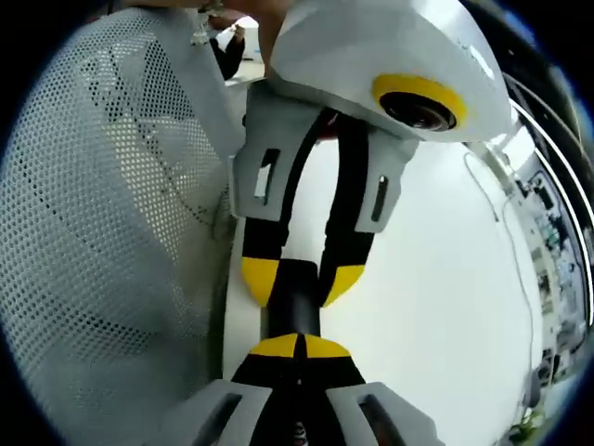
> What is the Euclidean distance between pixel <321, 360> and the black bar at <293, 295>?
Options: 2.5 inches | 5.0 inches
2.5 inches
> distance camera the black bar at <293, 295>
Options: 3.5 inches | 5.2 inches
5.2 inches
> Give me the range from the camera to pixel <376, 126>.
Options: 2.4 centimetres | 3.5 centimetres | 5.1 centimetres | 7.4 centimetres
7.4 centimetres
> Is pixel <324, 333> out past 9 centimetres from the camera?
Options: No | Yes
Yes
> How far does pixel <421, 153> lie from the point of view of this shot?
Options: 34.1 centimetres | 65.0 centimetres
34.1 centimetres
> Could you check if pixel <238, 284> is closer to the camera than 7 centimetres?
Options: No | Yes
No
